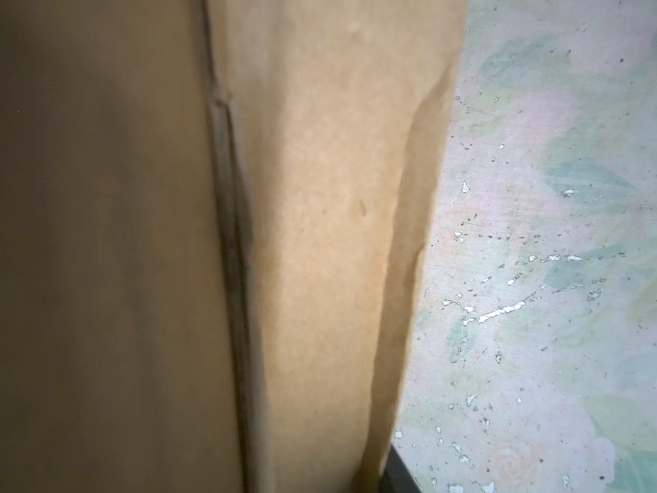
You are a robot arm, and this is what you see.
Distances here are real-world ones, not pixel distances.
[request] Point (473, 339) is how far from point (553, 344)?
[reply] 0.053 meters
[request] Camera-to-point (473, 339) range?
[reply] 0.212 meters
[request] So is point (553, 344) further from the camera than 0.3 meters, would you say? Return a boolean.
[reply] False
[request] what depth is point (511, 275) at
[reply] 0.205 meters
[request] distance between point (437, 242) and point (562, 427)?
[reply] 0.162 meters
